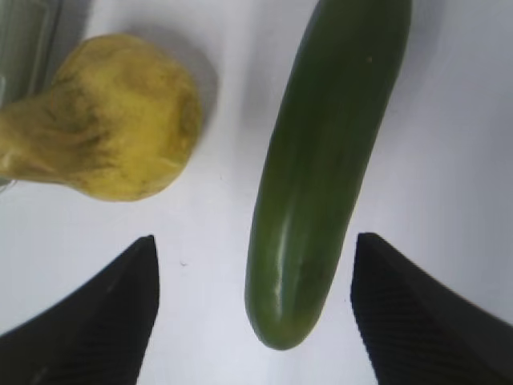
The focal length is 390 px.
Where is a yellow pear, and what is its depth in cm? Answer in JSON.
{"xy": [111, 132], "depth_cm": 14.9}
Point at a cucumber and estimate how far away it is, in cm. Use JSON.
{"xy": [348, 60], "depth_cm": 15.3}
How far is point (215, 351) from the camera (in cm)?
22.8
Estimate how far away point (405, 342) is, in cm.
8.5
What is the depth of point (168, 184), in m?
0.18
